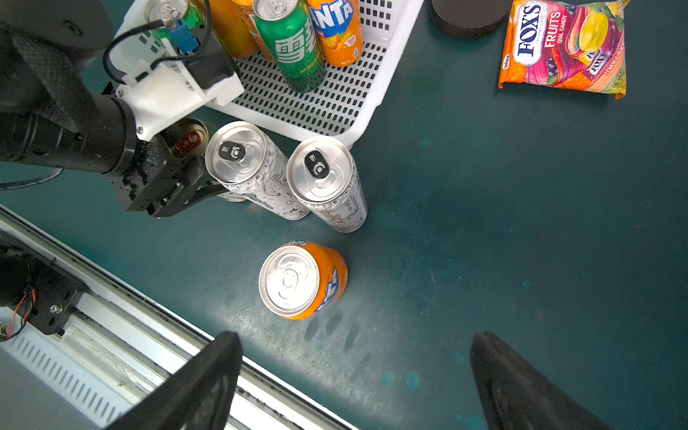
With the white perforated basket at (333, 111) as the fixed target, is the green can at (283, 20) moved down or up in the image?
down

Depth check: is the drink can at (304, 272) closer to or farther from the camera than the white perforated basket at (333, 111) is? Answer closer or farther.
closer

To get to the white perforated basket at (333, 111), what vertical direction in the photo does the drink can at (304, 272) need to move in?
up

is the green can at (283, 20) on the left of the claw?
yes

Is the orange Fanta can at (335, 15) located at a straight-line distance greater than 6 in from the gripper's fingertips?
yes

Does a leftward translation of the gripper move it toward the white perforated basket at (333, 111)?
yes

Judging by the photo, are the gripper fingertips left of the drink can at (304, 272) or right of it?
right

